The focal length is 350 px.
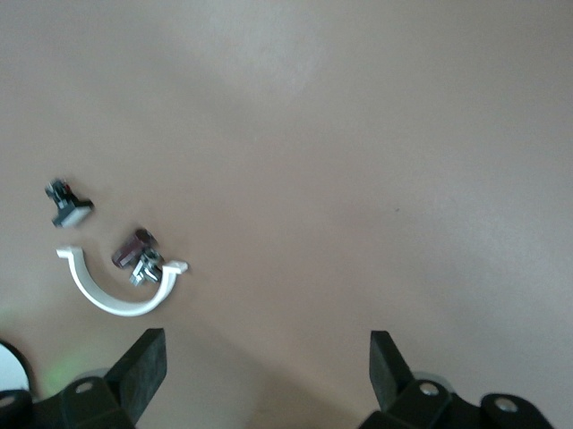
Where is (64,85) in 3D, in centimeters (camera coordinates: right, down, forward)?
(-31.0, -18.3, 47.2)

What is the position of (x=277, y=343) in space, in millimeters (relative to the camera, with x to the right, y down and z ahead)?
(-17, 188, 518)

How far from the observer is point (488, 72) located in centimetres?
39.2

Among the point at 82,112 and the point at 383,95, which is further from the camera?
the point at 82,112

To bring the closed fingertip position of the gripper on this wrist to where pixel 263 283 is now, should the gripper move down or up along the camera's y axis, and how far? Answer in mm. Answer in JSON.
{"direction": "down", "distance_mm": 32}

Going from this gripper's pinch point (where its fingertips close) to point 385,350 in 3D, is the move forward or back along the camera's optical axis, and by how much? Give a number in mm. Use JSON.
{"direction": "back", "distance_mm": 35}

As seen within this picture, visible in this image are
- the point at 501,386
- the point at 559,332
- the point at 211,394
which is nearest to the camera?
the point at 559,332

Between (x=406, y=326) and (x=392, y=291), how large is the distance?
5.6 centimetres

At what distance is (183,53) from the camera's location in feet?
1.437

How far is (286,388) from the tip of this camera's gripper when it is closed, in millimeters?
423

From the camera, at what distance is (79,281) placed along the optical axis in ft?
1.707

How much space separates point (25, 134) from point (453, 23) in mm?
587

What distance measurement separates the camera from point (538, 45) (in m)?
0.379

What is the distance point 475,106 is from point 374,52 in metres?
0.134

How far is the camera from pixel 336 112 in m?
0.428

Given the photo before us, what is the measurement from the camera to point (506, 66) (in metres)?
0.388

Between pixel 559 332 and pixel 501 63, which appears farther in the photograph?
pixel 559 332

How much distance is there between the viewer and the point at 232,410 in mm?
562

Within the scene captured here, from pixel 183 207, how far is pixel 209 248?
70mm

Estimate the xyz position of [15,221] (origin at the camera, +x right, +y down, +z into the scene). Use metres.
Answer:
(-0.428, 0.005, 0.538)

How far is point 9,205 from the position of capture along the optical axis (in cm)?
53.2

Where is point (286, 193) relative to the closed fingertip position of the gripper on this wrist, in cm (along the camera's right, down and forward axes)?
(0.7, -9.5, 29.8)

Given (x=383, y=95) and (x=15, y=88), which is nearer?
(x=383, y=95)

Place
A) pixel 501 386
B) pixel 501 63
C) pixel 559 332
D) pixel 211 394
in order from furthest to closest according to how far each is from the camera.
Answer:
pixel 211 394 → pixel 501 386 → pixel 559 332 → pixel 501 63

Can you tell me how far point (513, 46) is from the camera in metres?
0.383

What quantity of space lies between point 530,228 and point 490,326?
14.2cm

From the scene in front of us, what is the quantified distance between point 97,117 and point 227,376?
0.432 metres
